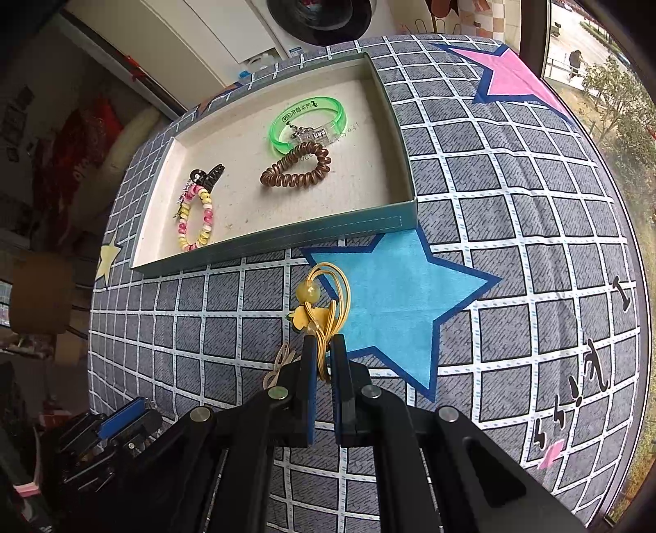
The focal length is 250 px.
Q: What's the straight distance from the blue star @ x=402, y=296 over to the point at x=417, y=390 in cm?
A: 6.0
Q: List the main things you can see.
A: Gripper, yellow hair ties, open box, green wristband, brown coiled hair tie, beaded bracelet, patterned tablecloth
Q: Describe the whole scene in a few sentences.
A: A black gripper reaches over a table covered in a grey and white grid-patterned cloth with colourful stars, and yellow hair ties with a bead and a flower-like charm are at its jaws. Behind it is a shallow open box holding a green wristband, a brown coiled hair tie and a beaded bracelet. Parts of a cluttered room show around the table, with an outdoor view at the right.
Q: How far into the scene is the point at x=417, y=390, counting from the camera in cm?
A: 13.6
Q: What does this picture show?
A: It shows a black gripper at some yellow hair ties on a star-patterned tablecloth, in front of an open box of wrist and hair accessories.
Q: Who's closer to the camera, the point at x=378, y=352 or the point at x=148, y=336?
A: point at x=378, y=352
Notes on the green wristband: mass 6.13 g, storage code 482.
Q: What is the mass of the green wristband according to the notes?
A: 6.13 g
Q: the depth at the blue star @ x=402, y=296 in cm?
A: 15.4
